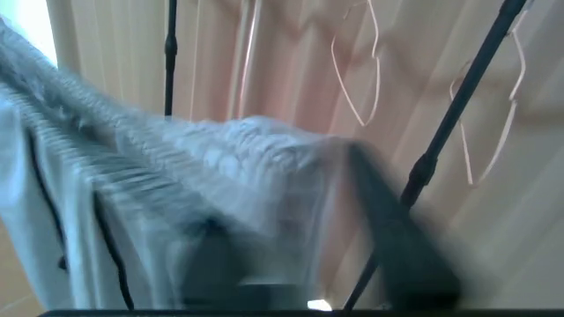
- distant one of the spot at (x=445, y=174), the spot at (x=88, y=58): the spot at (x=88, y=58)
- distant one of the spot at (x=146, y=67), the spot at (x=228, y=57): the spot at (x=146, y=67)
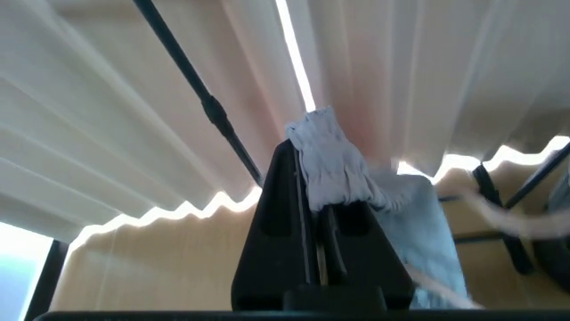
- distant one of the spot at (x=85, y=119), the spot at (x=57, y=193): the spot at (x=57, y=193)
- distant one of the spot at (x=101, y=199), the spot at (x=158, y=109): the spot at (x=101, y=199)
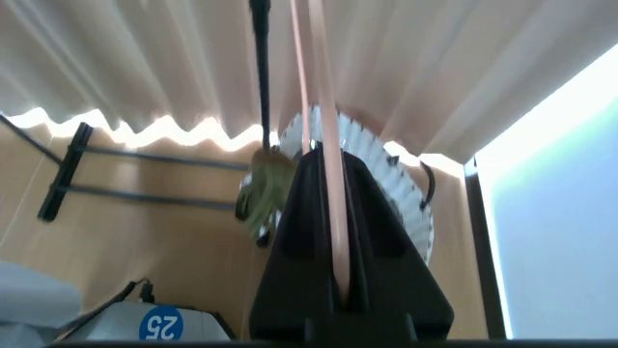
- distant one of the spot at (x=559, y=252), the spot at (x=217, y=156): the spot at (x=217, y=156)
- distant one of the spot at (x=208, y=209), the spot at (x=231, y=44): the spot at (x=208, y=209)
